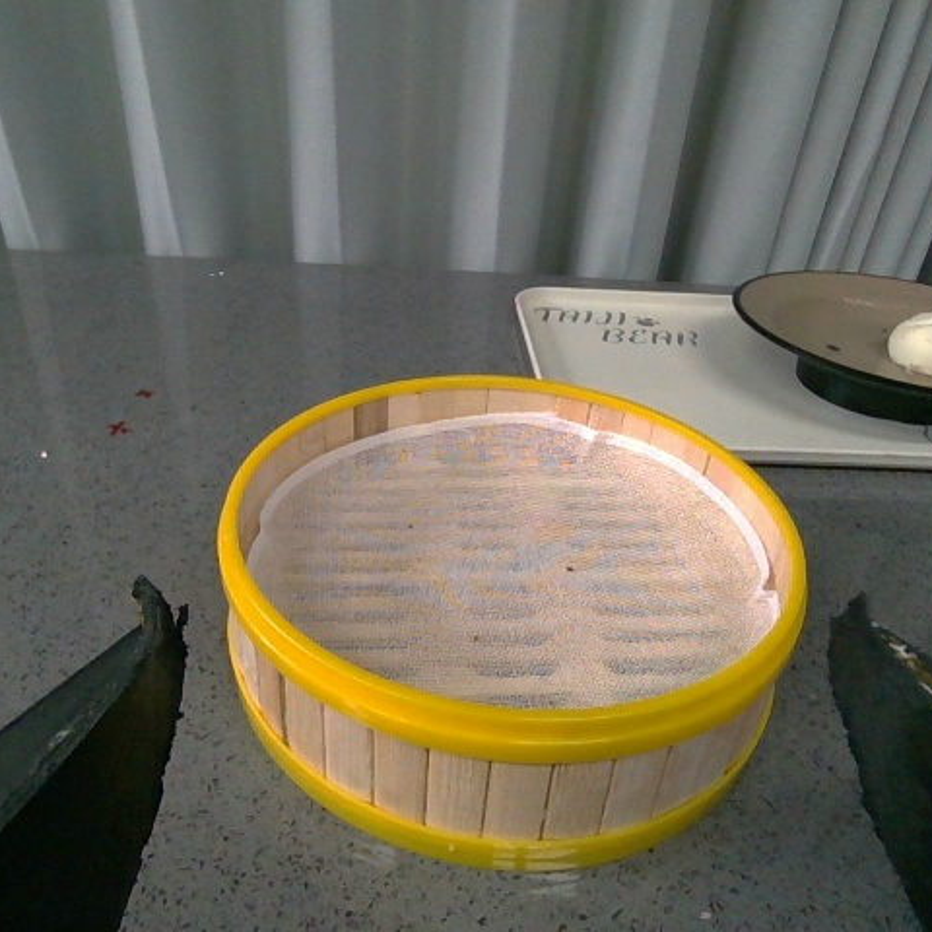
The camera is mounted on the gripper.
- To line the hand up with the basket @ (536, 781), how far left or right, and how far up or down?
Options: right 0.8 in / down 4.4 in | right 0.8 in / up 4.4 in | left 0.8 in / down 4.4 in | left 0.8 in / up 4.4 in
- right 0.8 in / down 4.4 in
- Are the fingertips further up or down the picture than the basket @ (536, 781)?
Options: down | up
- up
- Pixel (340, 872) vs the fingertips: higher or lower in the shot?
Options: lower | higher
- lower
